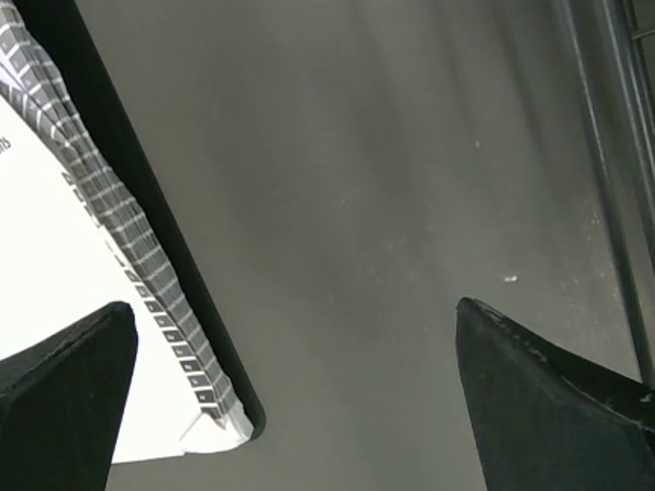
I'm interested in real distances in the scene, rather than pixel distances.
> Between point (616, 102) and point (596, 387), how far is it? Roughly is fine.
Approx. 5 inches.
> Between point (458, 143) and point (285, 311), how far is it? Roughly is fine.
Approx. 4 inches.
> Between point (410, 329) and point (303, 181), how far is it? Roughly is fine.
Approx. 3 inches.
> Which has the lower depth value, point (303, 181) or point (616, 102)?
Point (616, 102).
